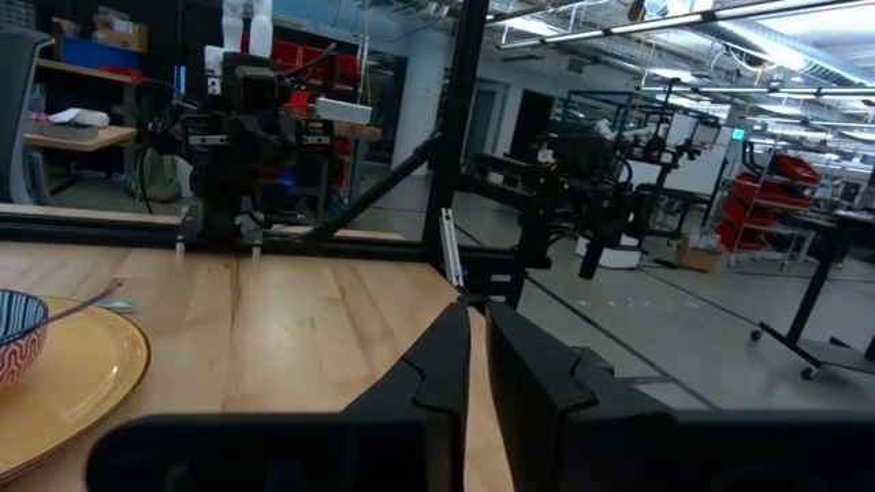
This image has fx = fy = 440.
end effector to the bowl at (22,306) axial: 202 mm.
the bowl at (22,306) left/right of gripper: Left.
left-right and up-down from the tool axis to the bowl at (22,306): Left by 330 mm, down by 99 mm.
